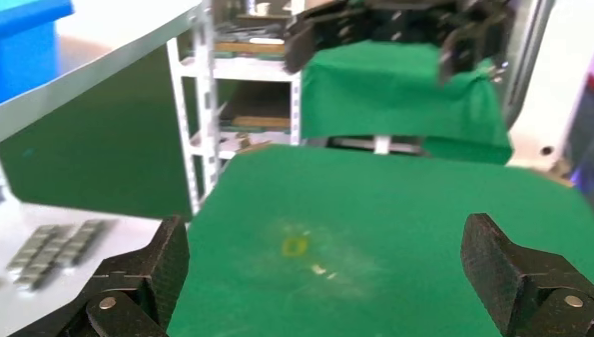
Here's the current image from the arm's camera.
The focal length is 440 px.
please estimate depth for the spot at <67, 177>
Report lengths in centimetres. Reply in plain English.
Relative to the camera, the spot at <67, 177> sits at a depth of 219.4 centimetres.

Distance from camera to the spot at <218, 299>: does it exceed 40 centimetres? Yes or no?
yes

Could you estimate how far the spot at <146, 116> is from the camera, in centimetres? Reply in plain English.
The range from the camera to the spot at <146, 116> is 284.6 centimetres.

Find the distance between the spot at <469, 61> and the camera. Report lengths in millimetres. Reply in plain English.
The camera is separated from the spot at <469, 61> by 279 millimetres.

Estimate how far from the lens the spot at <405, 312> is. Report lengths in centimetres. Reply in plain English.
The distance from the camera to the spot at <405, 312> is 47.7 centimetres.

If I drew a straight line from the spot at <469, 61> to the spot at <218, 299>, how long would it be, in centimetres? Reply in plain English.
The spot at <469, 61> and the spot at <218, 299> are 35.8 centimetres apart.

